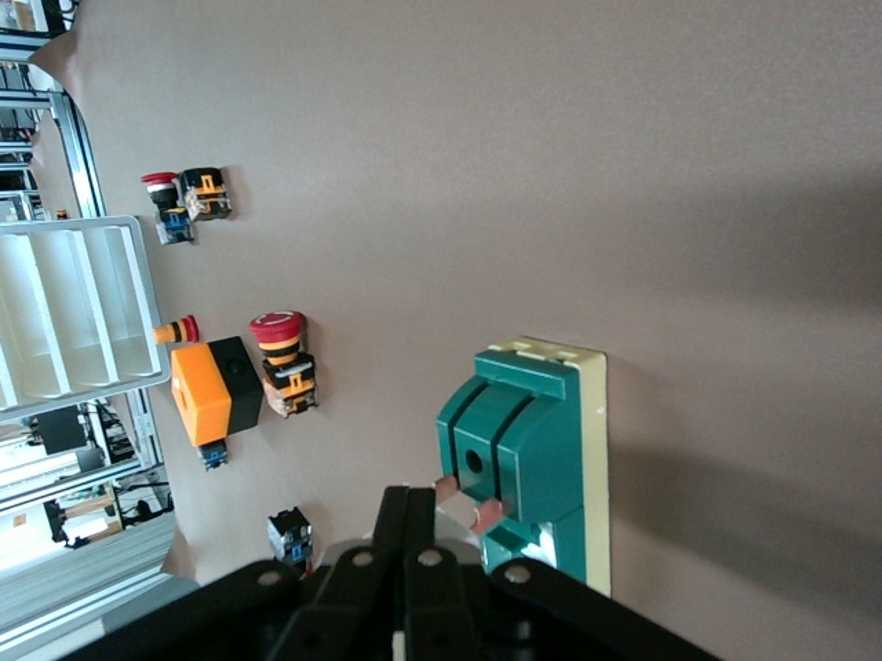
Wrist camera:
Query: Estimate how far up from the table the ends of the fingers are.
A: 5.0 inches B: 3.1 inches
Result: B: 3.1 inches
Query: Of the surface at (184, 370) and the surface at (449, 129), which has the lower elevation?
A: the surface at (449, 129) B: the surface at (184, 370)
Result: A: the surface at (449, 129)
